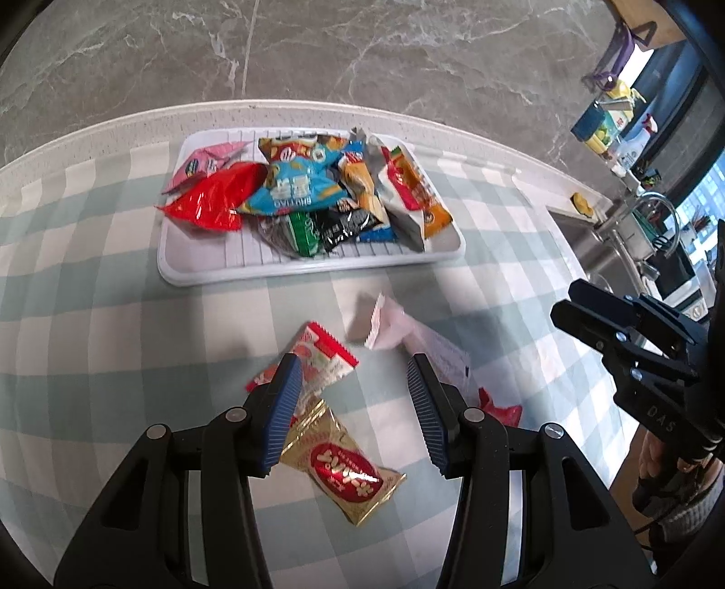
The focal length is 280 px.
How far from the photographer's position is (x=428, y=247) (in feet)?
0.933

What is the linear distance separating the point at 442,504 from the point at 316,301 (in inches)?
7.72

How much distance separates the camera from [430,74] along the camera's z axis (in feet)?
0.886

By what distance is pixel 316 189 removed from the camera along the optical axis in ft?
0.608

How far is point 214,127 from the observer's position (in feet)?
0.823

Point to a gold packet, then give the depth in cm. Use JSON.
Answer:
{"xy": [347, 471], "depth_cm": 14.4}

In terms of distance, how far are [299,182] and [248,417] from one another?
15.0 centimetres

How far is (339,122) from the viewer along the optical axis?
301 mm

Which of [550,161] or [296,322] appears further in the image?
[550,161]

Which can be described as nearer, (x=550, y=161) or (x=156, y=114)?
(x=156, y=114)

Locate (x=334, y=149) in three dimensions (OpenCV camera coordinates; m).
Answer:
(-0.016, -0.113, 0.206)

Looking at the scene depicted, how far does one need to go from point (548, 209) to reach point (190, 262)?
0.663 metres

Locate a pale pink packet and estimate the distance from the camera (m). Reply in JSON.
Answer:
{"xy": [385, 329], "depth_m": 0.196}

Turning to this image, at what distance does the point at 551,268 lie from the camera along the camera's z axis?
0.356 m

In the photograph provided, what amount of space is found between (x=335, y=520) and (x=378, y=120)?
414mm

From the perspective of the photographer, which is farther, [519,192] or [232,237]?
[519,192]

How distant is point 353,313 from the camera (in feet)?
0.737

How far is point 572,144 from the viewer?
42.2cm

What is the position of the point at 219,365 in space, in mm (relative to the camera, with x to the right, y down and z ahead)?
(-94, 53, 174)

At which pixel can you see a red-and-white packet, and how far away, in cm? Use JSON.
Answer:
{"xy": [317, 363], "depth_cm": 18.2}
